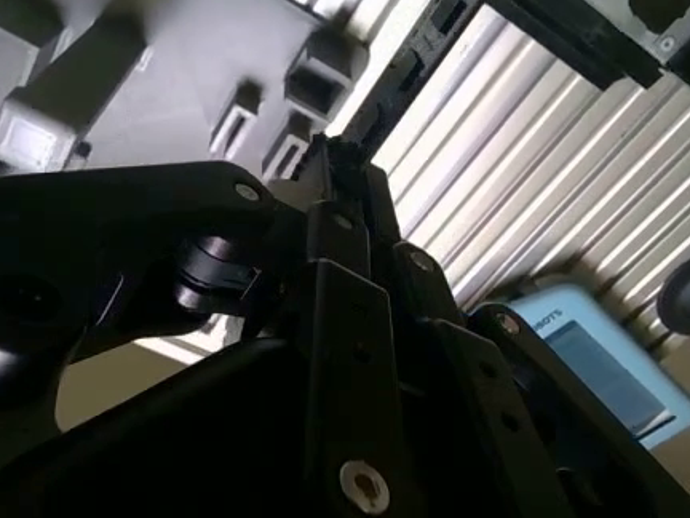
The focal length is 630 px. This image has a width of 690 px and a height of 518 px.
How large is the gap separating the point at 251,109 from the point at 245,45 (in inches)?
1.47

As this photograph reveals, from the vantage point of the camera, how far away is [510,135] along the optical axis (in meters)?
0.403

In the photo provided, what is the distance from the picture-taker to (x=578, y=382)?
11.1 cm

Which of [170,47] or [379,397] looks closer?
[379,397]

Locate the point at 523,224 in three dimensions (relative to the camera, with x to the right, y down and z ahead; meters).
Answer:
(0.124, -0.024, 0.444)

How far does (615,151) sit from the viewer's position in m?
0.415

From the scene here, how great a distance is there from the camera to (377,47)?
36.4 centimetres

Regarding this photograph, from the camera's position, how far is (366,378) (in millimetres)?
80

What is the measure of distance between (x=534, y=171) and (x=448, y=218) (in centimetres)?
6.5

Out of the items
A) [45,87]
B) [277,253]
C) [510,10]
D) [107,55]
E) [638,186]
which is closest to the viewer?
[277,253]

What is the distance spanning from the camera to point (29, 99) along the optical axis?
0.232 meters

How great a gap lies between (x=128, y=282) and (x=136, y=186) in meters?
0.014

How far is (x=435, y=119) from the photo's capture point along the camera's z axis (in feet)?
1.293

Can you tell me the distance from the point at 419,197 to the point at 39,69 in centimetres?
24.6

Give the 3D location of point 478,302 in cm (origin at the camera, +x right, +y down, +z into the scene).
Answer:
(10.0, 3.3, 48.4)

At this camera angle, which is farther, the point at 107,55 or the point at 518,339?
the point at 107,55

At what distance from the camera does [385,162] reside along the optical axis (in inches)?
16.14

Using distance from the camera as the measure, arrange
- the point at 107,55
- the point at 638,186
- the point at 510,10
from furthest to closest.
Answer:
the point at 638,186
the point at 107,55
the point at 510,10

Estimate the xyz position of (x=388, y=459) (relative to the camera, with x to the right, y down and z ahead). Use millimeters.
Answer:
(5, 22, 70)

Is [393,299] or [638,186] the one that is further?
[638,186]

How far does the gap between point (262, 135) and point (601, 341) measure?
286 millimetres

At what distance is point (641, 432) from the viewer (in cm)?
53.6

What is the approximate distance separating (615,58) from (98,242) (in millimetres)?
200
